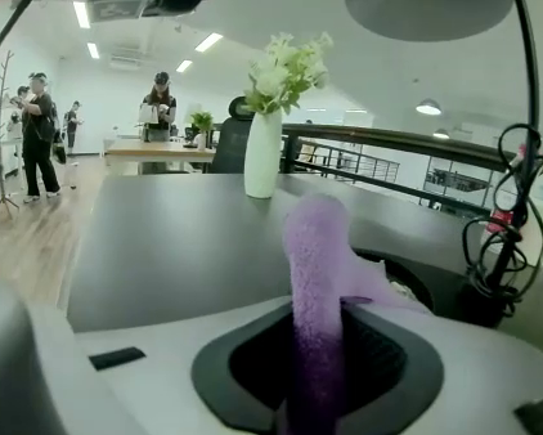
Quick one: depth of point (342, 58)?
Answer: 2.70 m
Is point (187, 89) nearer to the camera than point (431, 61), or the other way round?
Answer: Point (431, 61)
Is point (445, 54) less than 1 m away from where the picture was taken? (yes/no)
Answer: No
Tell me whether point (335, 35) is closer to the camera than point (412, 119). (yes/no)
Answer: Yes
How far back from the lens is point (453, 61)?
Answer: 1.99 m
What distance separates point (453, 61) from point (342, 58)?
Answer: 2.33 m
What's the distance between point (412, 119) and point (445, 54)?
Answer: 3.53 m
